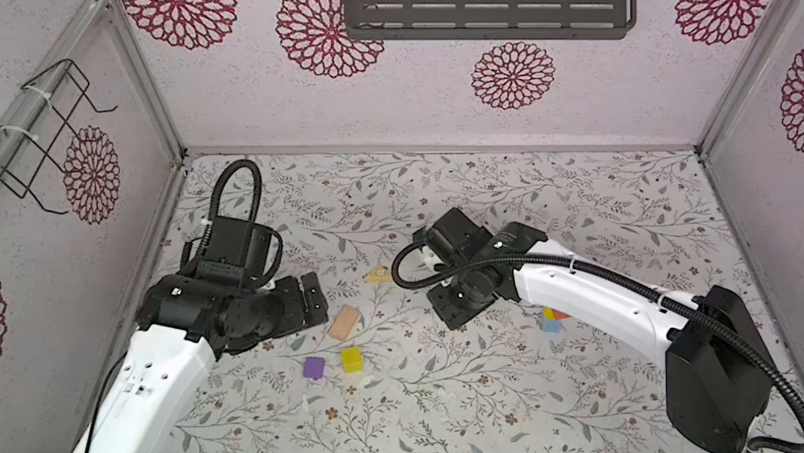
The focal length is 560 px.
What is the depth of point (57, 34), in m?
0.880
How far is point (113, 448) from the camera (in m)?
0.430
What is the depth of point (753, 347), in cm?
50.8
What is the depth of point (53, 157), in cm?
79.1
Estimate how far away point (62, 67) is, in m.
0.838
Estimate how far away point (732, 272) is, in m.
1.042
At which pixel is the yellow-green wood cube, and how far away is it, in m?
(353, 361), 0.924 m
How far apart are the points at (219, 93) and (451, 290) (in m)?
0.687
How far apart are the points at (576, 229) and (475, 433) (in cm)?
45.1
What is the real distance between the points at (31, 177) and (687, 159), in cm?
121.4
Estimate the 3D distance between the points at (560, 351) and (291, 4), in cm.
77.1
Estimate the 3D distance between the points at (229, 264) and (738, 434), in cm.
50.2
